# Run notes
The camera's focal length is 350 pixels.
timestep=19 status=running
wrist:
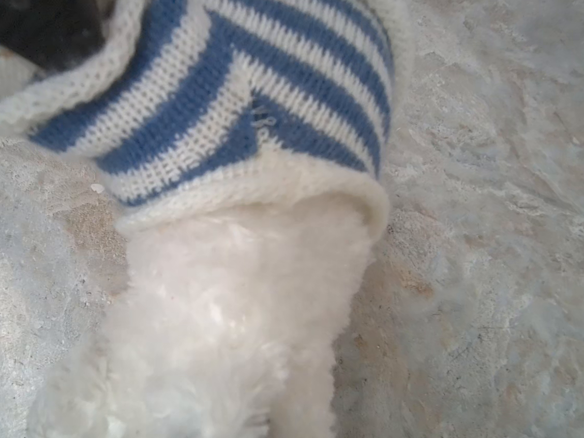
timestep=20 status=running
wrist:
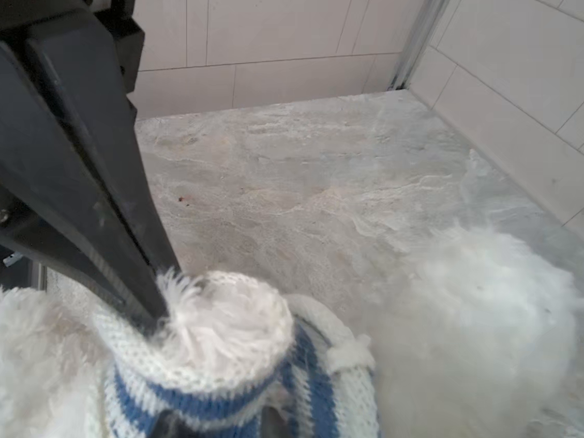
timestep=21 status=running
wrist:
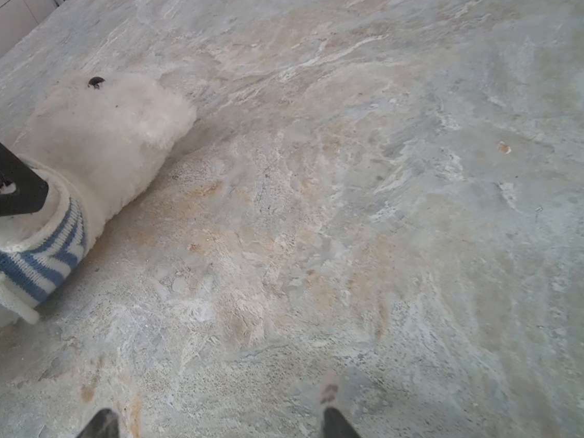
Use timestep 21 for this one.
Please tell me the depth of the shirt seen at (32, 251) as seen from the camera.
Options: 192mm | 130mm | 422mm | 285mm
192mm
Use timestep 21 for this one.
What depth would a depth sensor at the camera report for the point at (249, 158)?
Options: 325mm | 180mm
325mm
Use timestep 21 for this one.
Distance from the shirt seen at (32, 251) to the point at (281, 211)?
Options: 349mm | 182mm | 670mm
182mm
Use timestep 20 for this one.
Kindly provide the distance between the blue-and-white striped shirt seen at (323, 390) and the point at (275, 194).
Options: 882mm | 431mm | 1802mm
431mm
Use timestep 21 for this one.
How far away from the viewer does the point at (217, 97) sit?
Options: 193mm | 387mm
387mm
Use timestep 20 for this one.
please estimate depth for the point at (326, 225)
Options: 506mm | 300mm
506mm
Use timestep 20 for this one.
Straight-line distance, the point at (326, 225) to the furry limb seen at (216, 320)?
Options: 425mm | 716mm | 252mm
425mm
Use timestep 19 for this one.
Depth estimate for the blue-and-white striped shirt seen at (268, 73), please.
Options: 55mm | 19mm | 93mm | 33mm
93mm
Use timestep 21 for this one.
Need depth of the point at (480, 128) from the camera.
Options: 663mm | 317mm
317mm
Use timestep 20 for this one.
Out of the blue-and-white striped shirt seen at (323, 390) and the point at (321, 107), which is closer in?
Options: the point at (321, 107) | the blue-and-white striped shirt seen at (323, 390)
the blue-and-white striped shirt seen at (323, 390)
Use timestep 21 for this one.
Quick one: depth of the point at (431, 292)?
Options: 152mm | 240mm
240mm
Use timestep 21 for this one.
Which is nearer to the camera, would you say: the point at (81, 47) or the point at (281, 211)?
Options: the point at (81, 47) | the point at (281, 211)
the point at (281, 211)
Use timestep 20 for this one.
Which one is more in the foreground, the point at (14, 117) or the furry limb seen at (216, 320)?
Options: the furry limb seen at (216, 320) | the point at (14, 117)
the point at (14, 117)
